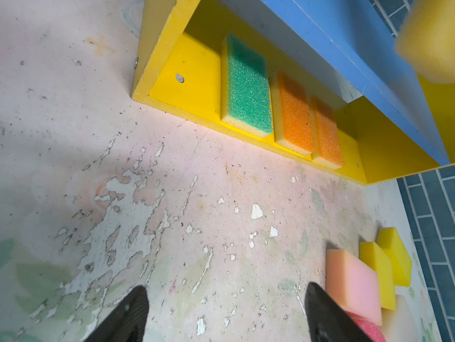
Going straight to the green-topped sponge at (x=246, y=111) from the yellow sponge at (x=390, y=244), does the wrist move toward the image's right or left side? left
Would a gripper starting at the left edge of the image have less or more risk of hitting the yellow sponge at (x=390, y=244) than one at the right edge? less
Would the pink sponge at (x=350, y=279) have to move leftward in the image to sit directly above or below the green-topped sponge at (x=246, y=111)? yes
